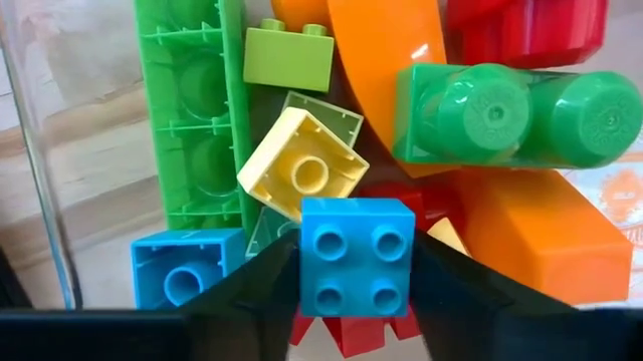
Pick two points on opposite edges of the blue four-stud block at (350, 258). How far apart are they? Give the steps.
Physical size ~ 3.1 cm
Opposite edges: (299, 258), (411, 258)
Size in the image = 411 - 299 = 112 px
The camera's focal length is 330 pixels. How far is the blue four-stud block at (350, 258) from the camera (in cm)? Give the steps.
Depth = focal length * physical size / size in the image = 330 * 3.1 / 112 = 9.1 cm
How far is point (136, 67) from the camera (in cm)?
15.3
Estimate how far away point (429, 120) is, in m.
0.09
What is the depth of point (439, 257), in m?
0.08
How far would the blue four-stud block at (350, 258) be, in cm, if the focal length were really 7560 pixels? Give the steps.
Depth = focal length * physical size / size in the image = 7560 * 3.1 / 112 = 209.2 cm
